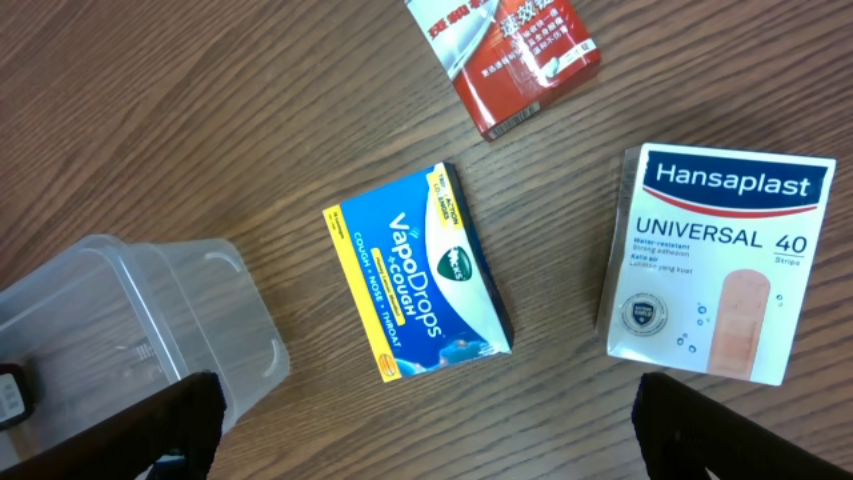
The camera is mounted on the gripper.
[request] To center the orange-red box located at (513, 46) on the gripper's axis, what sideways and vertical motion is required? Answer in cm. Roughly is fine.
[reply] 5 centimetres to the right; 7 centimetres up
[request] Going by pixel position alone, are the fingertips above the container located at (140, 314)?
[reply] no
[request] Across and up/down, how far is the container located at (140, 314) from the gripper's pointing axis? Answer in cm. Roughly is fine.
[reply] 14 centimetres to the left; 5 centimetres down
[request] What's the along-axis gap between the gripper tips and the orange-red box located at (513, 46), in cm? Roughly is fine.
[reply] 17 centimetres
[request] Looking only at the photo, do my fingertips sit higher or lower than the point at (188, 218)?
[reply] lower
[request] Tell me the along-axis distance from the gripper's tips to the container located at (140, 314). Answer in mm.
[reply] 107 millimetres
